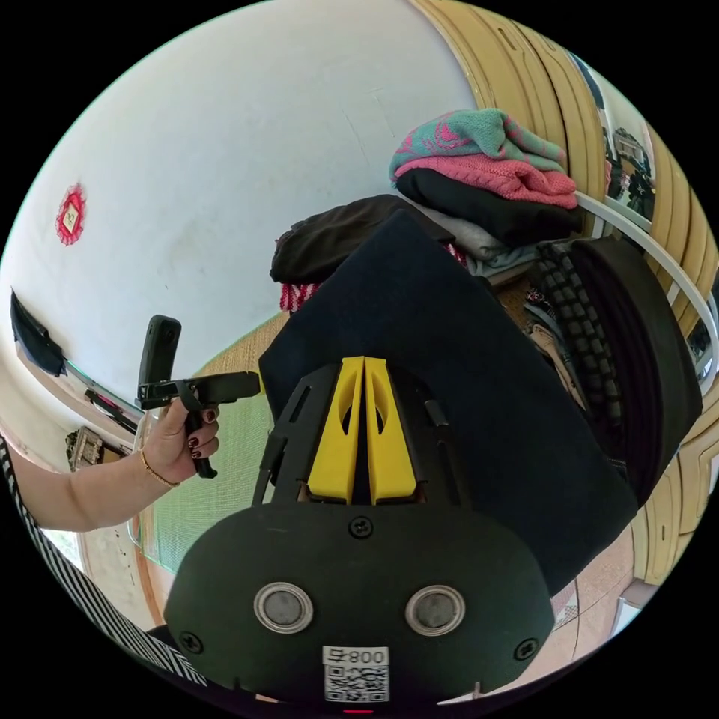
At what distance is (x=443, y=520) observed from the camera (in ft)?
0.148

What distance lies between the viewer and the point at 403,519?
0.153 ft

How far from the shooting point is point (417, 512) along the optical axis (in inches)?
1.89

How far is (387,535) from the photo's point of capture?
0.140 ft
